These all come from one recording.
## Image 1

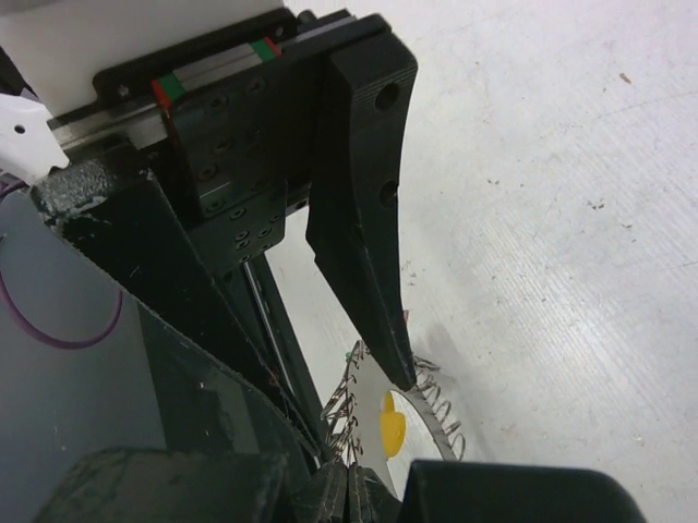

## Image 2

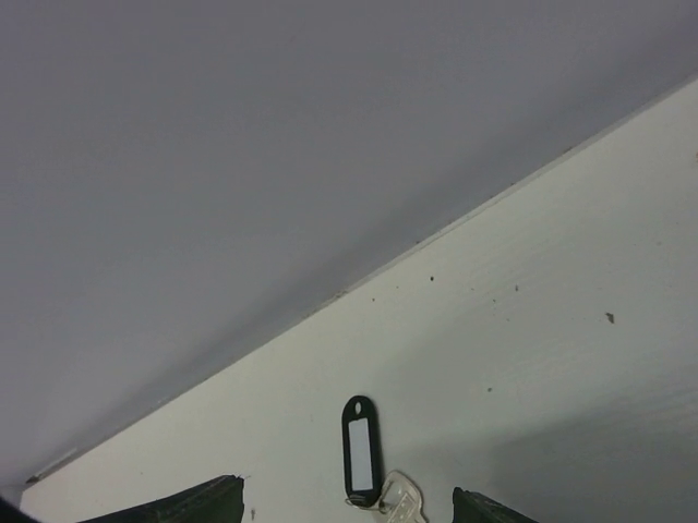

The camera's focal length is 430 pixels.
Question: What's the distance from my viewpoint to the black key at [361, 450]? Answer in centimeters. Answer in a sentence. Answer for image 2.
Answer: The black key at [361, 450] sits 19.1 cm from the camera.

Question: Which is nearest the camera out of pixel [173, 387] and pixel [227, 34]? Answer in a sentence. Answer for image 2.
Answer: Of pixel [173, 387] and pixel [227, 34], the shallower in depth is pixel [227, 34].

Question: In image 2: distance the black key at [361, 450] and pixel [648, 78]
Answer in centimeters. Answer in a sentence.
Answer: Between the black key at [361, 450] and pixel [648, 78], the distance is 17.5 cm.

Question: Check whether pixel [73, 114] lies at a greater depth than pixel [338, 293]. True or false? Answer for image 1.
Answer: false

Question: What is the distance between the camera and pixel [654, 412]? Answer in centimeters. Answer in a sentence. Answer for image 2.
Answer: Pixel [654, 412] sits 11.7 cm from the camera.

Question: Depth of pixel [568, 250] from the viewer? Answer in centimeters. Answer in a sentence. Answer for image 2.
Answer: The depth at pixel [568, 250] is 13.9 cm.

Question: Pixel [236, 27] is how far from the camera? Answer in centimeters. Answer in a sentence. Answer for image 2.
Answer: The distance from the camera to pixel [236, 27] is 13.5 cm.

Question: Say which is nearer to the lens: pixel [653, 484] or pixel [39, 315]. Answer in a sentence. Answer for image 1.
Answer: Of pixel [653, 484] and pixel [39, 315], the camera is closer to pixel [653, 484].

